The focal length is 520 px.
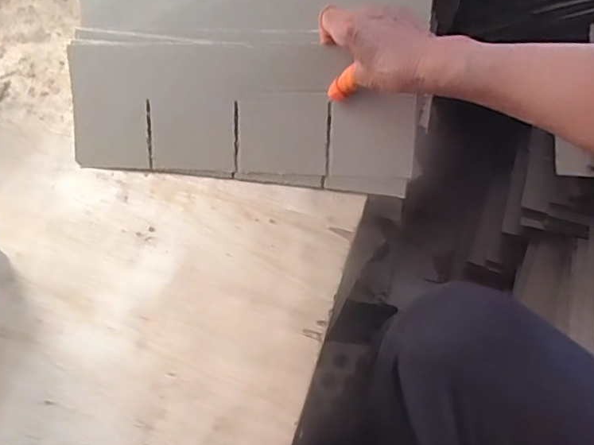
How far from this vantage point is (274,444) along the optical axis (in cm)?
43.6

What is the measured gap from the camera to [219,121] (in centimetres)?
55.6

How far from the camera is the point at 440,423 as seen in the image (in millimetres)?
363

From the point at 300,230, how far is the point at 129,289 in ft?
0.593

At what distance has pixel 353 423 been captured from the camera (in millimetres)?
685

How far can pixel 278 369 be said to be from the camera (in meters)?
0.466

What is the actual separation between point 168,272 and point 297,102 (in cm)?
21.6

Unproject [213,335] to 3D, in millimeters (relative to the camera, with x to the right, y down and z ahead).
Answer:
(-77, 105, 486)

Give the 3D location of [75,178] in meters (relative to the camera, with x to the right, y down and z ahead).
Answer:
(-0.247, -0.049, 0.584)

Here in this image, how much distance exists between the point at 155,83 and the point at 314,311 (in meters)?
0.290

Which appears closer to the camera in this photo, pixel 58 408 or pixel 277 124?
pixel 58 408

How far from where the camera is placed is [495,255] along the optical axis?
2.576ft

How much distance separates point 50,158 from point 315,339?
369mm

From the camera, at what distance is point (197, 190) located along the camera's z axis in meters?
0.567

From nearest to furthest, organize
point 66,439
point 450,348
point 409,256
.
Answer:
point 450,348, point 66,439, point 409,256

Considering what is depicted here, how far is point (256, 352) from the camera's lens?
1.558 feet

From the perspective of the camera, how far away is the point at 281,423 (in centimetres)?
44.4

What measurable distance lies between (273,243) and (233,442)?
0.191m

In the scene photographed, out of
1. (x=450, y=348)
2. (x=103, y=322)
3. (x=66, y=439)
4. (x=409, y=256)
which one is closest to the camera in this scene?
(x=450, y=348)

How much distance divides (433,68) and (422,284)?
0.508 meters

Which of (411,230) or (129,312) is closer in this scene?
(129,312)

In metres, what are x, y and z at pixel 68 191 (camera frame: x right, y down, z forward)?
(-0.251, -0.035, 0.577)

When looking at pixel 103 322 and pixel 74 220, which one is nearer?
pixel 103 322
